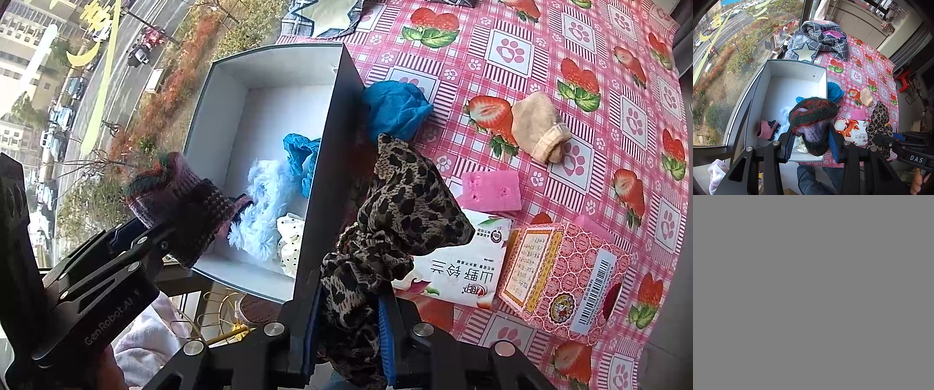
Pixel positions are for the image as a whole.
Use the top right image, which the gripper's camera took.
camera-to-white box at (795,70) distance ... 0.313 metres.
the pink sock at (766,130) distance from lens ... 0.230 metres.
the surface at (827,52) camera depth ... 0.450 metres.
depth of the surface at (822,179) ... 0.656 metres.
estimated depth of the surface at (857,104) ... 0.380 metres.
farthest of the surface at (804,58) and the surface at (839,146) ... The surface at (804,58).
the pink sock at (766,130) / the surface at (857,104) distance ... 0.371 metres.
depth at the surface at (825,29) ... 0.435 metres.
